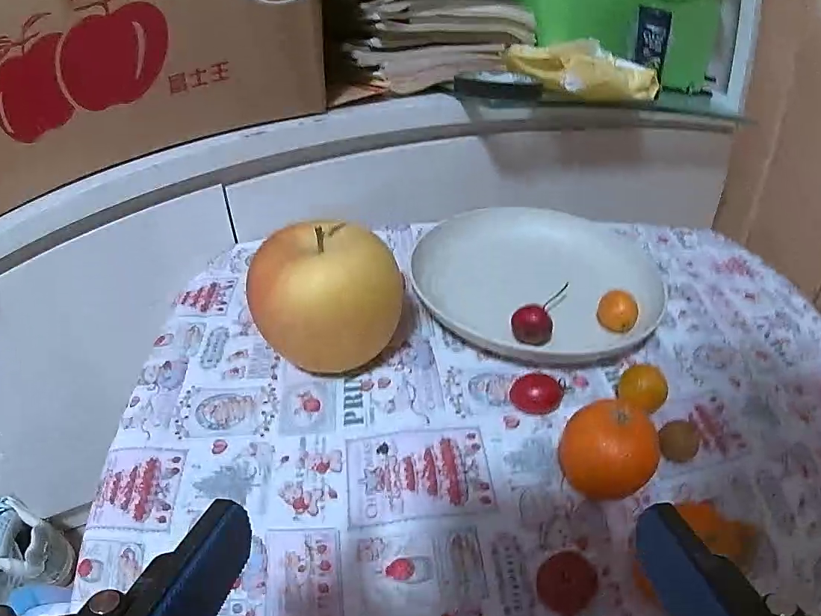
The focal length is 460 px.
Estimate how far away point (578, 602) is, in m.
0.175
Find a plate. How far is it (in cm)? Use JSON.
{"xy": [494, 250], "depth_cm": 37.3}
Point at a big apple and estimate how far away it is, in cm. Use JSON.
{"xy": [324, 297], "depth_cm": 22.7}
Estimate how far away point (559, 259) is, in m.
0.369
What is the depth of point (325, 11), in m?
0.413
